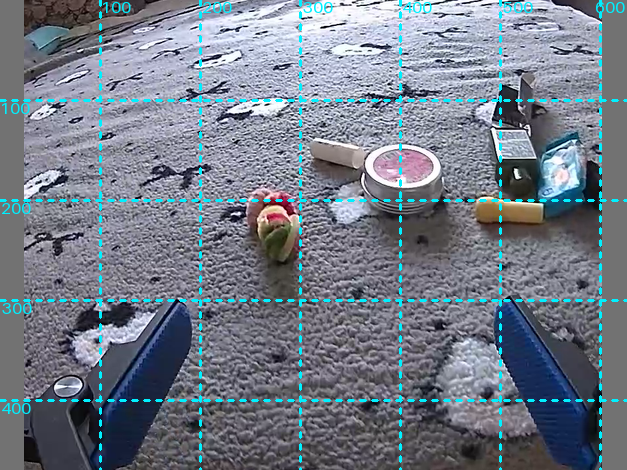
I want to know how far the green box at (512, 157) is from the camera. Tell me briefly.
It's 32.3 centimeters away.
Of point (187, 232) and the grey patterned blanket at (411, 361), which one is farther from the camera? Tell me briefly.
The more distant is point (187, 232).
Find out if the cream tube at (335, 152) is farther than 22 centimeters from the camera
Yes.
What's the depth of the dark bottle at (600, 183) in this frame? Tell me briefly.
Depth: 27.8 centimeters.
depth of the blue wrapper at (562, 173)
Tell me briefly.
I'd estimate 29.5 centimeters.
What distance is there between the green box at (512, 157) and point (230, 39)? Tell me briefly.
It's about 66.0 centimeters.
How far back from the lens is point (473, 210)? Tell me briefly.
I'd estimate 31.7 centimeters.
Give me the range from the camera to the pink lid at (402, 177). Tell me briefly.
About 31.8 centimeters from the camera.
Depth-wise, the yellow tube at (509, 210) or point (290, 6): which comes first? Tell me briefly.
The yellow tube at (509, 210) is closer.
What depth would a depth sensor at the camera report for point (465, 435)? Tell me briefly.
Around 19.3 centimeters.
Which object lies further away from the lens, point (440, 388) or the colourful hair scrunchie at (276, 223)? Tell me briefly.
The colourful hair scrunchie at (276, 223) is farther.
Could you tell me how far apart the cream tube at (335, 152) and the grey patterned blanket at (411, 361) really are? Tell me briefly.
About 21.9 centimeters apart.
